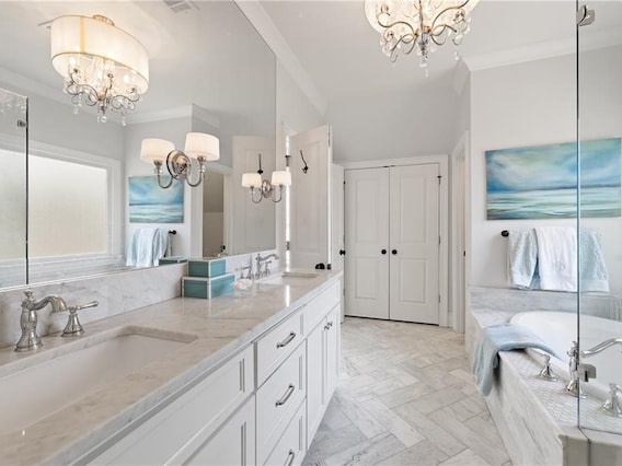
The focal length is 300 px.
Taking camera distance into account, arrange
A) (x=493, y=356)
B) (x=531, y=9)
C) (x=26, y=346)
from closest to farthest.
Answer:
(x=26, y=346) → (x=493, y=356) → (x=531, y=9)

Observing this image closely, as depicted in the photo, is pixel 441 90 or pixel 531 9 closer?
pixel 531 9

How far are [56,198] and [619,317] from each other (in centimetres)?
237

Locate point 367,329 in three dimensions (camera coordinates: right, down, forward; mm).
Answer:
(692, 1185, 3604)

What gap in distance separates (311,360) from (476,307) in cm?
188

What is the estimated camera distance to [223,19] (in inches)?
72.6

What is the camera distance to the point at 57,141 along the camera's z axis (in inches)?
37.8

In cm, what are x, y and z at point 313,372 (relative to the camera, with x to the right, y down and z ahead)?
(2, 76, 161)

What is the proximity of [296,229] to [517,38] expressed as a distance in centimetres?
245

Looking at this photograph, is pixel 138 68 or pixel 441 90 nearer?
pixel 138 68

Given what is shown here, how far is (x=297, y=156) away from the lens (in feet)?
9.19

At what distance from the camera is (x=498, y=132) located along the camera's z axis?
267cm

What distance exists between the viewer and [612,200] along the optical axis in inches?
54.8

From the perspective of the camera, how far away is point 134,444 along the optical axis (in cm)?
56

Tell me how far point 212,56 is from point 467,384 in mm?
2922

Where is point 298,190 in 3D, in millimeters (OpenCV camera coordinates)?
(-118, -401, 2821)

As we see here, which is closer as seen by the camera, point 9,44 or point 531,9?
point 9,44

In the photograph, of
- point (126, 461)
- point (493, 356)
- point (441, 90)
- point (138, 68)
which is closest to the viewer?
point (126, 461)

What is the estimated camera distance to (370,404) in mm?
2072

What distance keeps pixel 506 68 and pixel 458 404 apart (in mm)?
2847

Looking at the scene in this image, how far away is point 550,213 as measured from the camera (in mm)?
2533

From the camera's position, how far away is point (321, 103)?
11.8ft

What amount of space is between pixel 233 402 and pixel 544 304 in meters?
2.75
